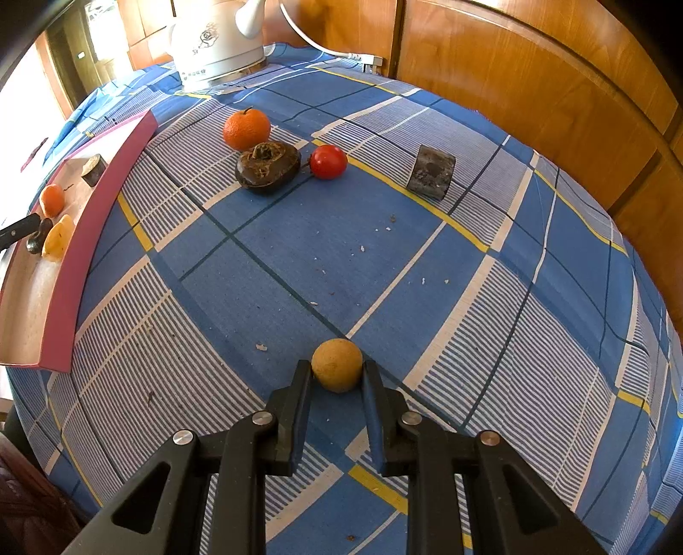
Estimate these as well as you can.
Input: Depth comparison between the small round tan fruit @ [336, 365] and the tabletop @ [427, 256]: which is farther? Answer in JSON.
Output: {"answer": "tabletop"}
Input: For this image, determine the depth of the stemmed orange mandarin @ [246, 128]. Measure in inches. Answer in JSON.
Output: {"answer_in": 6.5}
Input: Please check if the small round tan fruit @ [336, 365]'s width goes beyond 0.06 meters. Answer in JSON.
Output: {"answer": false}
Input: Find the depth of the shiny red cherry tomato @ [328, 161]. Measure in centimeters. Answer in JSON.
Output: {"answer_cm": 16.2}
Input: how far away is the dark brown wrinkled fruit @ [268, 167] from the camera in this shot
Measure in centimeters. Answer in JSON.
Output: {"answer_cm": 15.2}
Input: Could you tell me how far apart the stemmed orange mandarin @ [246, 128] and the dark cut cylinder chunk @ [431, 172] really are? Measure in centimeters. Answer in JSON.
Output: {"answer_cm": 14.2}
